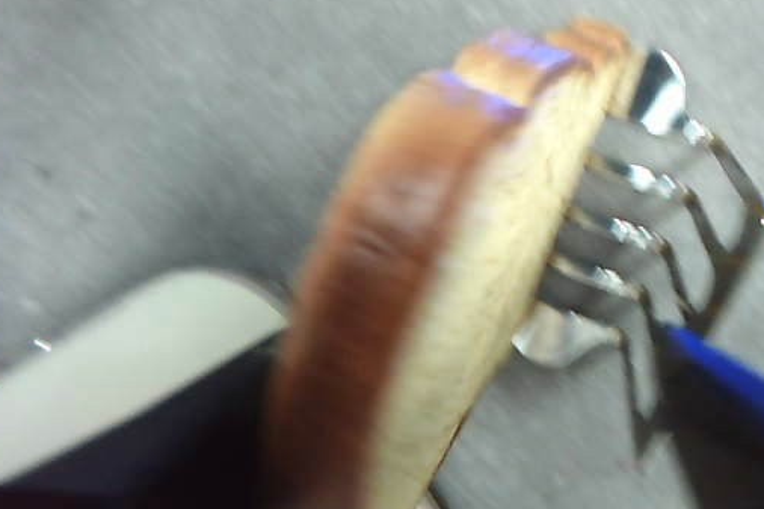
How far to go forward till I'm level with the rack @ 701,219? -> About 90 mm
If I'm the end effector, what's the offset to the bread @ 434,299 from my fingertips? -> 5 mm left, 31 mm up, 38 mm back
How big is the sideways gap from the hand to the rack @ 701,219, and which way? -> 73 mm right
